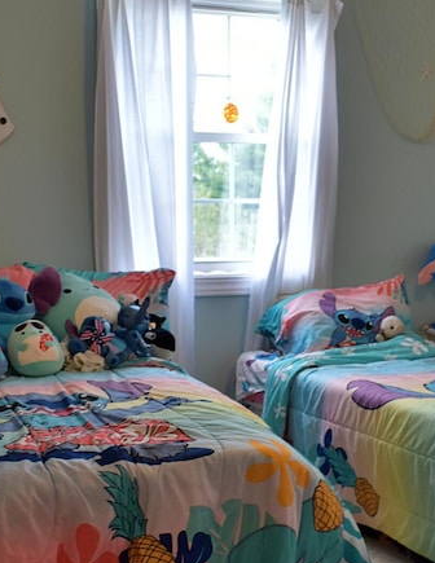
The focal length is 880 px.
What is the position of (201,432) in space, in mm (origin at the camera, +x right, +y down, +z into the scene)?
(-41, 385, 2231)

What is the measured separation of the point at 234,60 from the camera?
409cm

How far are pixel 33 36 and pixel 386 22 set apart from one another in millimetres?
1691

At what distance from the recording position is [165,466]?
202 cm

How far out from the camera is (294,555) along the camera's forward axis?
6.73 ft

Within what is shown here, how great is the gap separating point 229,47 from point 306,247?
3.21ft

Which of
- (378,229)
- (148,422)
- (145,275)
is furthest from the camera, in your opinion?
(378,229)

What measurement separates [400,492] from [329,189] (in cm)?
170

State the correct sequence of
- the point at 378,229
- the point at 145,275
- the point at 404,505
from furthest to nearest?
the point at 378,229 → the point at 145,275 → the point at 404,505

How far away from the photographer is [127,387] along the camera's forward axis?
2.82m

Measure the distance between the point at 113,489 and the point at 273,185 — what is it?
2.30m

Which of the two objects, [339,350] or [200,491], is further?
[339,350]

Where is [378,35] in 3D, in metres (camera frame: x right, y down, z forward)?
(0.77, -1.18, 4.28)

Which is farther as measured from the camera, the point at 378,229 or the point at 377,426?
the point at 378,229

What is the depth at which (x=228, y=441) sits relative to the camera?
7.03ft

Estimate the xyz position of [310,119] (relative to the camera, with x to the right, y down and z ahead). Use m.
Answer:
(0.43, -0.74, 4.09)

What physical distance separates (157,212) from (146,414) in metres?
1.54

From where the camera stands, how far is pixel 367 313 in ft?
12.7

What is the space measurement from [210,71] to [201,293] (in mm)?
1006

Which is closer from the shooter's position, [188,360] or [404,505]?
[404,505]

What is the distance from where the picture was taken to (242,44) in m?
4.10

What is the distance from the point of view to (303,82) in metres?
4.07

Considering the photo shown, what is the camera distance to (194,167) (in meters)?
4.08
